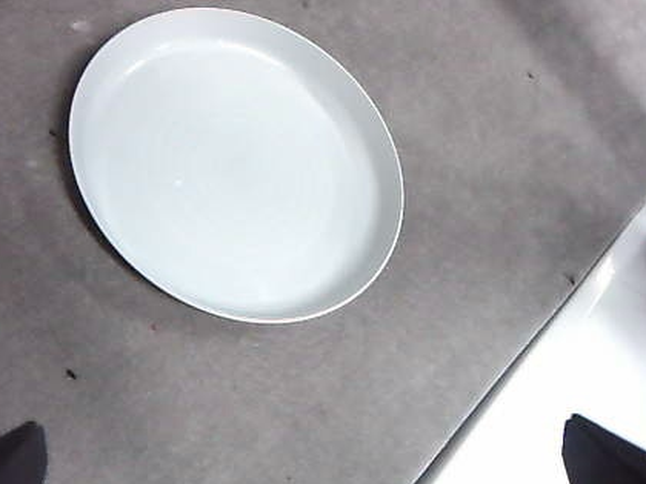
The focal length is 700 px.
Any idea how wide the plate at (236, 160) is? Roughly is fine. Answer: Approximately 7 in
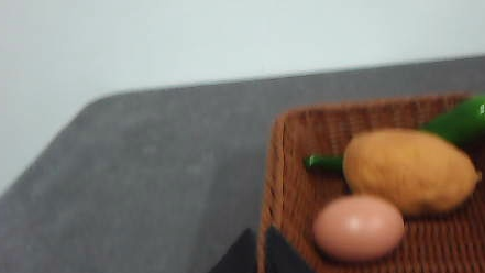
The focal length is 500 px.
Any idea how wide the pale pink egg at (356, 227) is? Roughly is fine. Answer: Approximately 2 in
